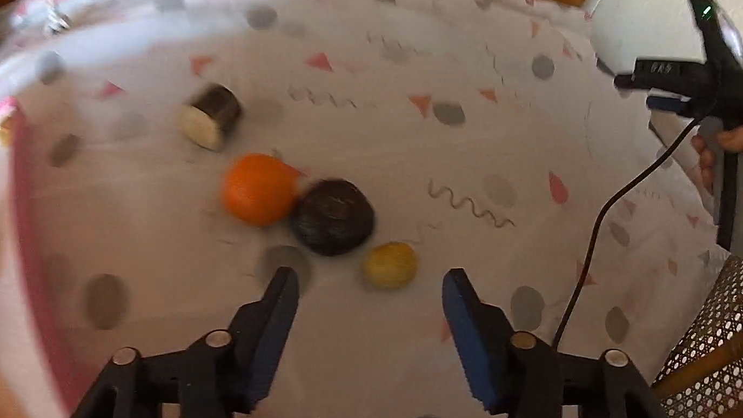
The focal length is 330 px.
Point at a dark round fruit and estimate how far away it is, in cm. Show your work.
Position in the image: (334, 219)
Edge pixels: (306, 245), (360, 192)
Apparent size = √((360 − 306)² + (245 − 192)²) = 76 px
Actual size ≈ 4.1 cm
Depth = focal length × actual size / apparent size = 330 × 4.1 / 76 = 17.8 cm
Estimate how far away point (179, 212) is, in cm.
16.7
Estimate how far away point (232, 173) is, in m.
0.160
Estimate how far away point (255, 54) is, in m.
0.259
